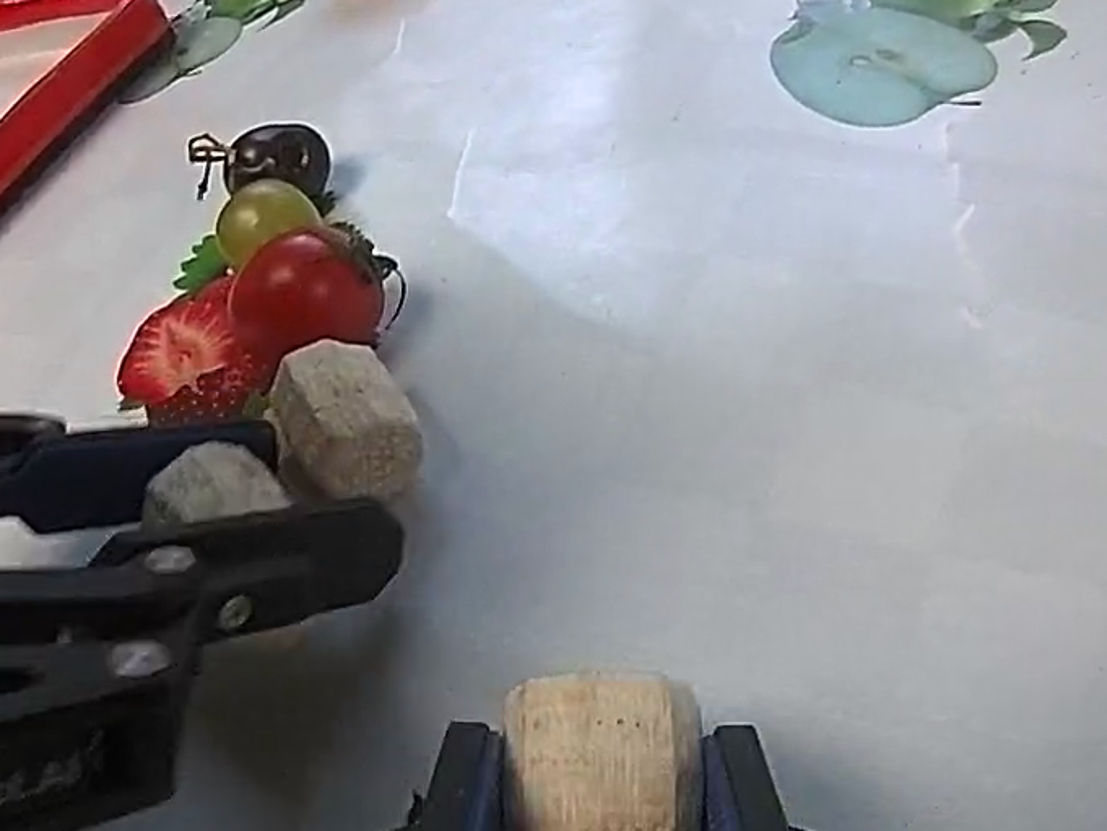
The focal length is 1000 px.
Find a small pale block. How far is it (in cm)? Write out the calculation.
Position in the image: (605, 778)
Edge pixels: (507, 770), (699, 777)
Apparent size = sqrt((699 - 507)**2 + (777 - 770)**2) = 192 px
Physical size ~ 2.2 cm
Depth = focal length * physical size / apparent size = 1000 * 2.2 / 192 = 11.5 cm
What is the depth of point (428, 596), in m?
0.179
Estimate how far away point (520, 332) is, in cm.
21.1
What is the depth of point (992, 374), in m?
0.179
